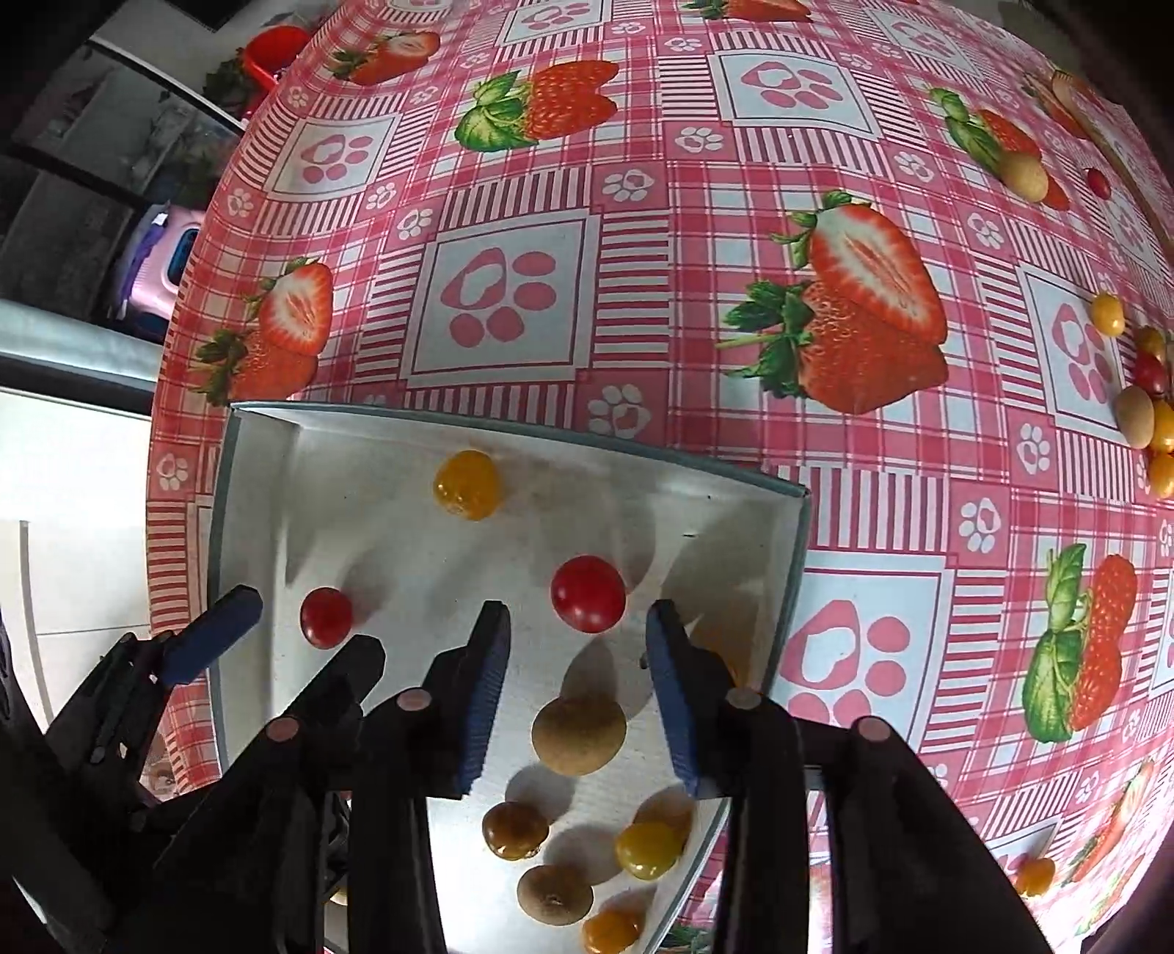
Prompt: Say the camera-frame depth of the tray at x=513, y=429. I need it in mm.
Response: Roughly 113 millimeters

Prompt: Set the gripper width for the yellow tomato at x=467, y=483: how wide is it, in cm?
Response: Roughly 2.1 centimeters

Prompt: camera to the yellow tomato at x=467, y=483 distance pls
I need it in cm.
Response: Roughly 13.2 centimeters

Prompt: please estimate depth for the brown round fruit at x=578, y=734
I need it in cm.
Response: Roughly 11.3 centimeters

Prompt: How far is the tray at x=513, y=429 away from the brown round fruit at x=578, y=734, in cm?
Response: Roughly 8.4 centimeters

